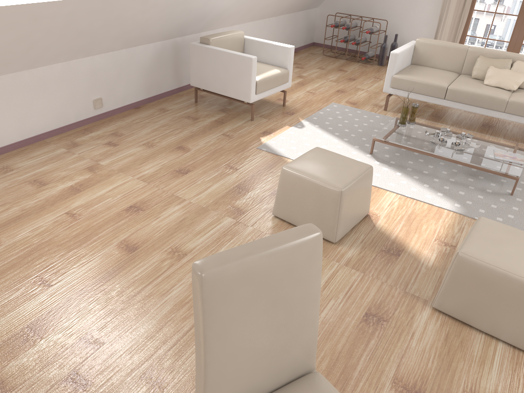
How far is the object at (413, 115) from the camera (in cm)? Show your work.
Edges: (415, 103), (411, 124)
Actual span ≈ 20.2 cm
Span in the image = √((415 - 411)² + (124 - 103)²) = 21 px
Focal length ≈ 450 px
Distance = focal length × actual span / span in the image = 450 × 20.2 / 21 = 432.9 cm
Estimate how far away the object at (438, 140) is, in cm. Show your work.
Edges: (434, 137), (447, 143)
Actual span ≈ 11.8 cm
Span in the image = √((447 - 434)² + (143 - 137)²) = 14 px
Distance = focal length × actual span / span in the image = 450 × 11.8 / 14 = 379.3 cm
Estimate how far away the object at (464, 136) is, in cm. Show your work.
Edges: (457, 134), (471, 138)
Actual span ≈ 13.3 cm
Span in the image = √((471 - 457)² + (138 - 134)²) = 15 px
Distance = focal length × actual span / span in the image = 450 × 13.3 / 15 = 399.0 cm
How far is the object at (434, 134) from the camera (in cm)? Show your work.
Edges: (425, 133), (441, 134)
Actual span ≈ 14.7 cm
Span in the image = √((441 - 425)² + (134 - 133)²) = 16 px
Distance = focal length × actual span / span in the image = 450 × 14.7 / 16 = 413.4 cm
